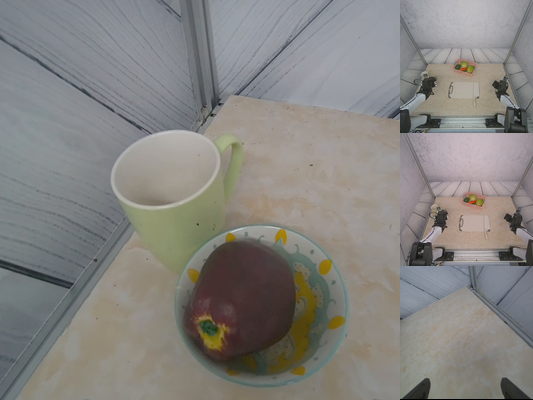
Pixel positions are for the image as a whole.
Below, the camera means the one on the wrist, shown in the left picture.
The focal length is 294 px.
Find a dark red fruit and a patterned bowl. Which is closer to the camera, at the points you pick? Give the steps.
Dark red fruit: pixel (241, 297), depth ~ 17.3 cm
Patterned bowl: pixel (336, 294), depth ~ 19.8 cm
Depths: 17.3 < 19.8
Answer: dark red fruit
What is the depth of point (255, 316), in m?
0.174
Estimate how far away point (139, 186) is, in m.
0.238
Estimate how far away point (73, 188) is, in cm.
31.5
